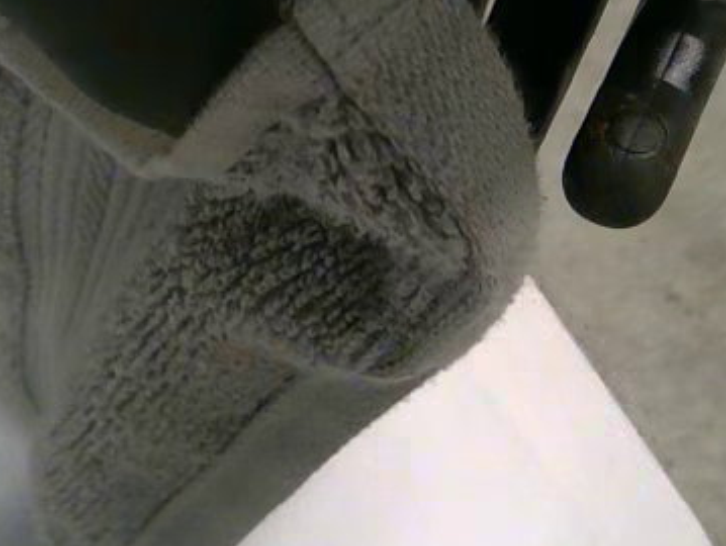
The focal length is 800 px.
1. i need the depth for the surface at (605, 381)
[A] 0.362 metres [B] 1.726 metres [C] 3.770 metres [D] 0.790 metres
[D] 0.790 metres
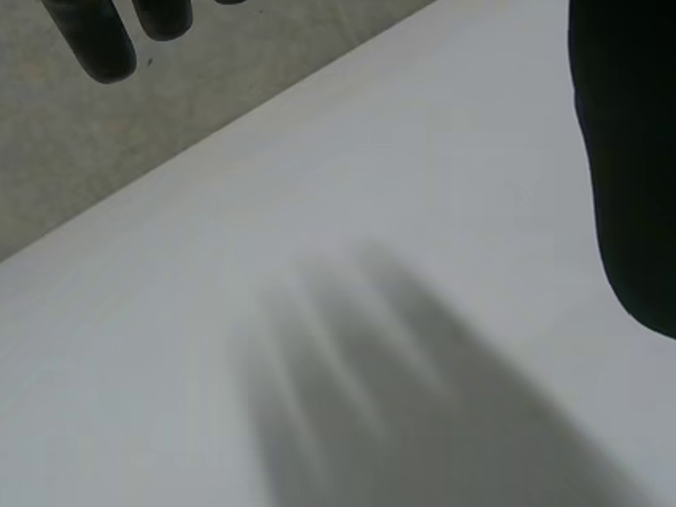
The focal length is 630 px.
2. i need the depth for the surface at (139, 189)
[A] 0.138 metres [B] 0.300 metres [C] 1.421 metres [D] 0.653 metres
[D] 0.653 metres
